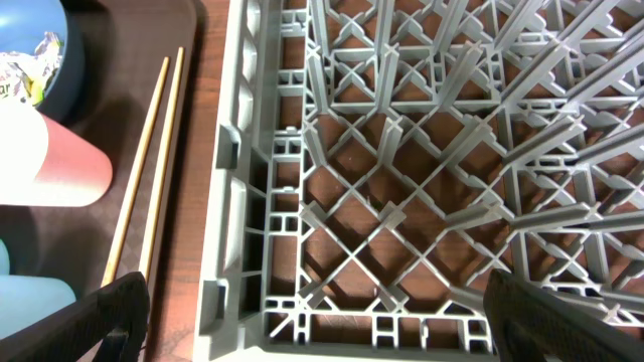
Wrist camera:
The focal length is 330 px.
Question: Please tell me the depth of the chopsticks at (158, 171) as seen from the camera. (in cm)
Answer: about 30.1 centimeters

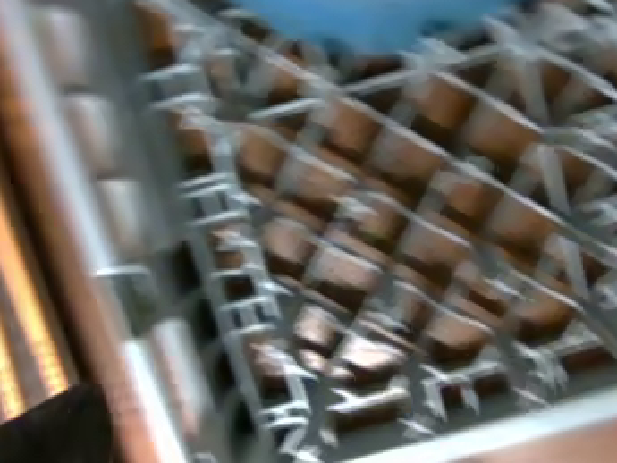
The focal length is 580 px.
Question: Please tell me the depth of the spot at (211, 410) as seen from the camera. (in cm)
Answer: about 31.1 centimeters

